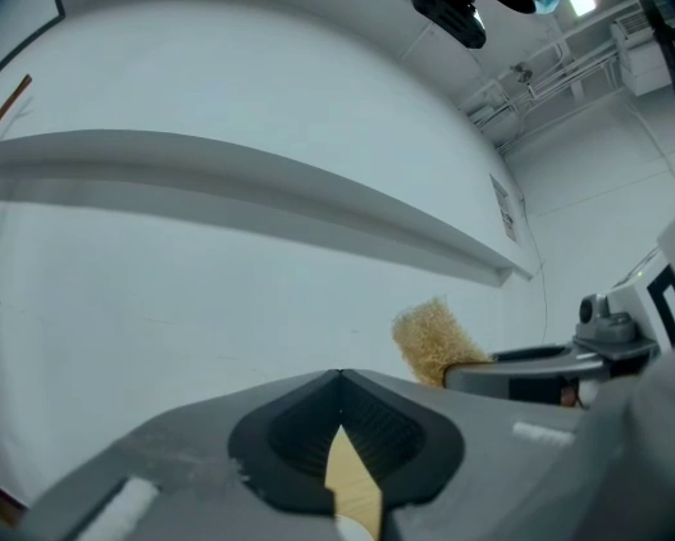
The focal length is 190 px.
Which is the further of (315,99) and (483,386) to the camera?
(315,99)

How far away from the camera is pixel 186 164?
0.410m

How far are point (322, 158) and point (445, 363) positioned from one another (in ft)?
1.680

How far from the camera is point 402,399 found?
7.0 cm

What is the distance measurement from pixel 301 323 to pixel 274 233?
266mm

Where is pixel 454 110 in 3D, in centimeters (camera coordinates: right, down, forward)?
(94.3, -128.1, 115.9)

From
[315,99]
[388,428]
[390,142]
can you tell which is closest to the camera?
[388,428]

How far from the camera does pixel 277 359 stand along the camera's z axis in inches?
18.78

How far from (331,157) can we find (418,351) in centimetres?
51.0

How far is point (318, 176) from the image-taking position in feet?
1.598

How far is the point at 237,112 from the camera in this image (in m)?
0.378

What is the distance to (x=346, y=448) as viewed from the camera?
41.8cm

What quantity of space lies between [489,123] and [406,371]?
240.7 cm

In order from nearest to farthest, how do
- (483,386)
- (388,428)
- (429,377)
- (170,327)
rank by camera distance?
(388,428) → (483,386) → (429,377) → (170,327)

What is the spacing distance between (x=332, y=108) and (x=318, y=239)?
1.451ft

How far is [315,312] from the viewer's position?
1.800 feet

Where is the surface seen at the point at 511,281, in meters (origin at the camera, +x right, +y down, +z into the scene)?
(1.319, 0.082, 1.184)

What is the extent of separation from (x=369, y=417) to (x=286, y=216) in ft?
1.822

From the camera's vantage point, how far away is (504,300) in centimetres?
115.7

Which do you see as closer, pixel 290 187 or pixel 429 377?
pixel 429 377

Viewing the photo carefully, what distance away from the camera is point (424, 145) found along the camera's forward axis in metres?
0.736

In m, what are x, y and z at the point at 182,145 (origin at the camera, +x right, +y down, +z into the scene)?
(-0.374, -0.305, 0.343)

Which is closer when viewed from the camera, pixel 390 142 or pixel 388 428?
pixel 388 428
